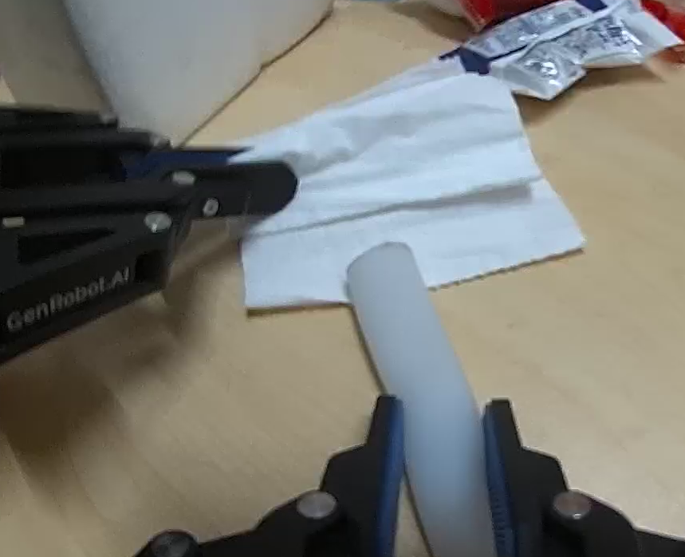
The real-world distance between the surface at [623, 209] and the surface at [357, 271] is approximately 102 mm.
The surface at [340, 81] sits 235 mm from the camera.
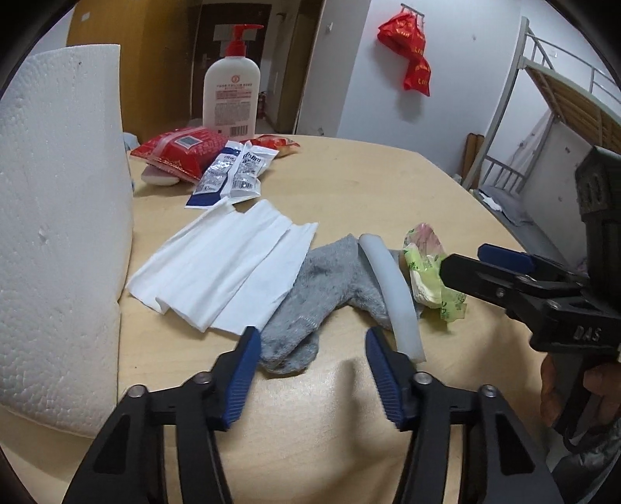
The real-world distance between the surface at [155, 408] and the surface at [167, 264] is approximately 116 mm.
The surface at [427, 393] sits 66 mm from the camera.
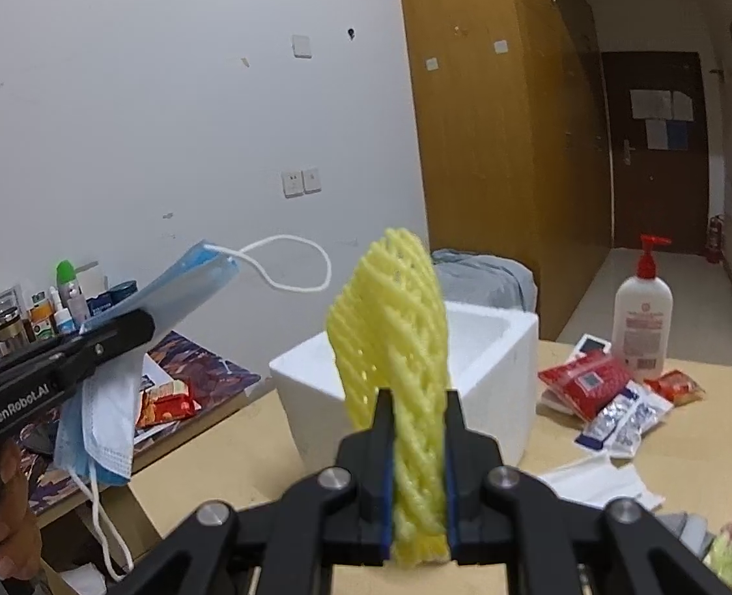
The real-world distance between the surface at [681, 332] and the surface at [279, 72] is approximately 2479 mm.
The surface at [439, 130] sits 1787 mm from the camera.
